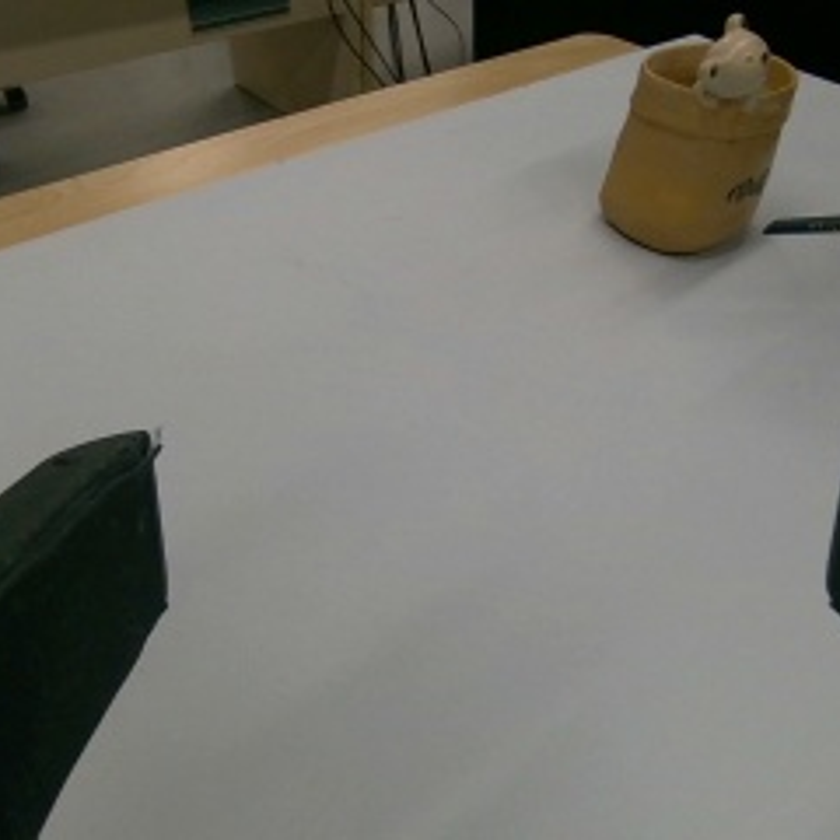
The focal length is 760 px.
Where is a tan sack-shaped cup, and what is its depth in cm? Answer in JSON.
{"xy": [698, 141], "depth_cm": 33.9}
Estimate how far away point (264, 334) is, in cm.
32.5
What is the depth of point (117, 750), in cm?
19.7
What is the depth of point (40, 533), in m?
0.07
